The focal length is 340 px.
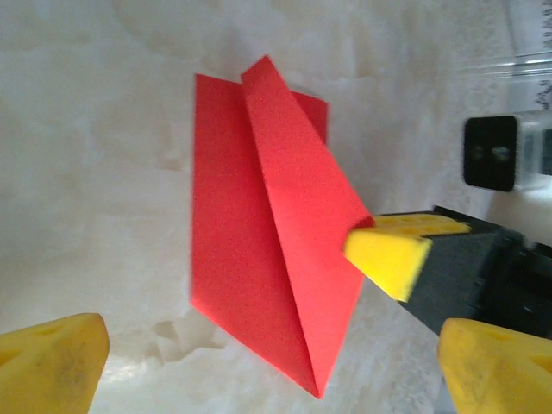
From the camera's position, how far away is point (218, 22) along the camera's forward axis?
0.140m

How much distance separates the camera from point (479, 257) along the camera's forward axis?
0.161m

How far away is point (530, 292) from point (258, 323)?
13.4 centimetres

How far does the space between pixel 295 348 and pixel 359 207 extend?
9.5cm

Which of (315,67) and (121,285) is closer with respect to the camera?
(121,285)

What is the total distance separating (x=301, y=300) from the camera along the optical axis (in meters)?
0.188

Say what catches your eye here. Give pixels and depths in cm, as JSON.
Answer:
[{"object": "thin bright red paper plane", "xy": [259, 233], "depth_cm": 17.6}]

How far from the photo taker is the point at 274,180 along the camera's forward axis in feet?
0.531

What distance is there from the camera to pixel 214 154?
149mm

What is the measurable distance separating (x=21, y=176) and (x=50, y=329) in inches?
1.86

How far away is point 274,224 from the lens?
0.182 metres

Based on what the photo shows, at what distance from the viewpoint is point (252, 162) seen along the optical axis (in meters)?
0.166

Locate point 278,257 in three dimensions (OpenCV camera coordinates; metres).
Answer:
(0.004, 0.026, 0.187)

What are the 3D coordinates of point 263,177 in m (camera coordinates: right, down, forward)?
(-0.003, -0.017, 0.172)

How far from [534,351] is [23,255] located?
13.6 cm

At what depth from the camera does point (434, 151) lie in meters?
0.363

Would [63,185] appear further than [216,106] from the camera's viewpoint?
No

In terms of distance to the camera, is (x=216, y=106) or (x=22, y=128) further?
(x=216, y=106)
